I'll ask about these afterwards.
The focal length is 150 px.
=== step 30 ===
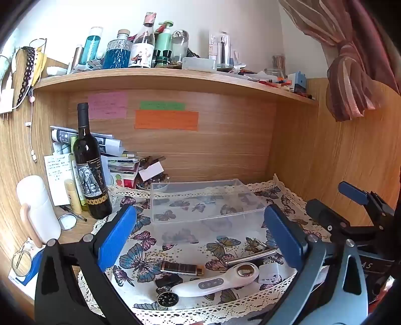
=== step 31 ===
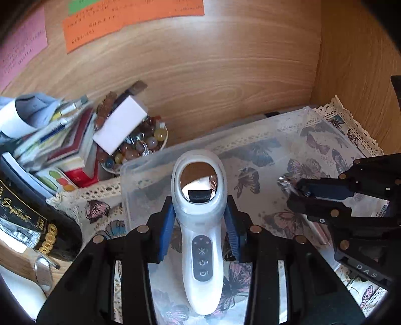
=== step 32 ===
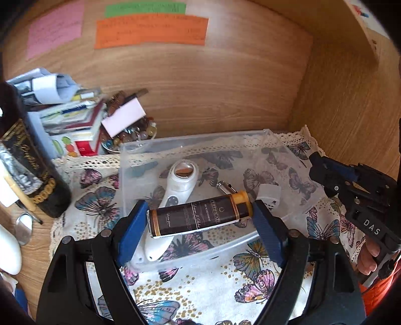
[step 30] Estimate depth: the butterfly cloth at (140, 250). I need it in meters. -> Judging by eye, the butterfly cloth at (140, 250) is 0.253 m from the camera.
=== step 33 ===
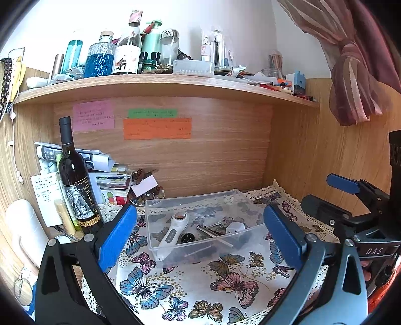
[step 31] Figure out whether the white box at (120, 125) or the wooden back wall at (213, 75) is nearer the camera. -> When the wooden back wall at (213, 75) and the white box at (120, 125) are compared by distance to the camera, the closer is the white box.
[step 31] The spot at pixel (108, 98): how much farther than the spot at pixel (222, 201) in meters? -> Along the optical axis, the spot at pixel (108, 98) is offset behind the spot at pixel (222, 201) by 0.047 m.
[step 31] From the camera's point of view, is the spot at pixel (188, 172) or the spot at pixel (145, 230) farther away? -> Of the spot at pixel (145, 230) and the spot at pixel (188, 172), the one sitting further away is the spot at pixel (188, 172).
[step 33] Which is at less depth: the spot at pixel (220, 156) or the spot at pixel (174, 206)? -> The nearer to the camera, of the spot at pixel (220, 156) and the spot at pixel (174, 206), is the spot at pixel (174, 206).
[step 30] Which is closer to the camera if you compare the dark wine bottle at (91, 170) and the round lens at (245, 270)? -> Between the dark wine bottle at (91, 170) and the round lens at (245, 270), the one that comes first in depth is the round lens.
